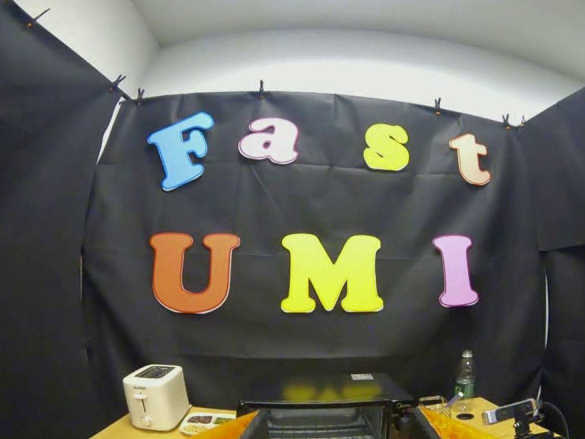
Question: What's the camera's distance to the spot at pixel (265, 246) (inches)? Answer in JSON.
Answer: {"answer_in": 42.5}

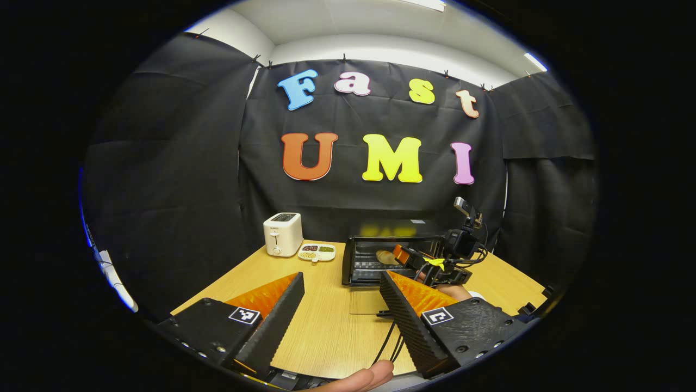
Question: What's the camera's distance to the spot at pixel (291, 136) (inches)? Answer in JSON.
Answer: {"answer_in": 35.1}

